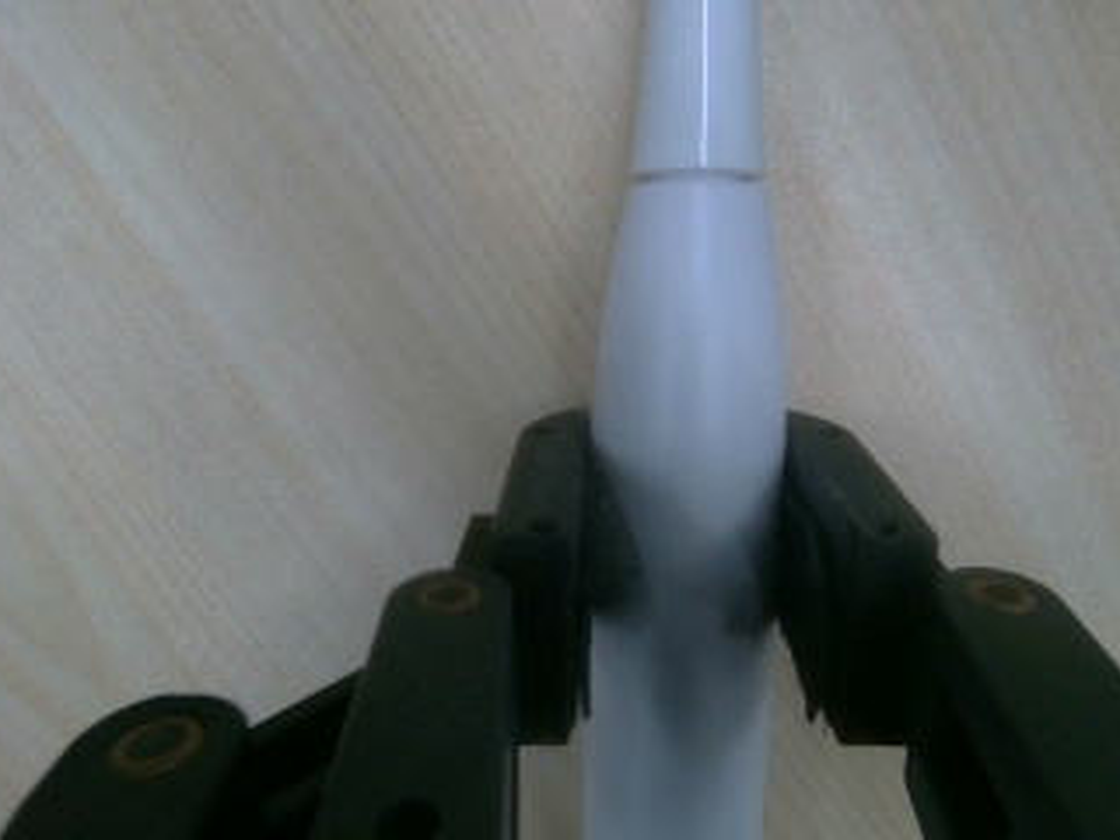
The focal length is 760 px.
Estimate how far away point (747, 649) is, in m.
0.084
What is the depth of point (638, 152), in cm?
8.6
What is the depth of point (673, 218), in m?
0.078
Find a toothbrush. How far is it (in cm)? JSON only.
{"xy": [687, 379], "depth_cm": 7.9}
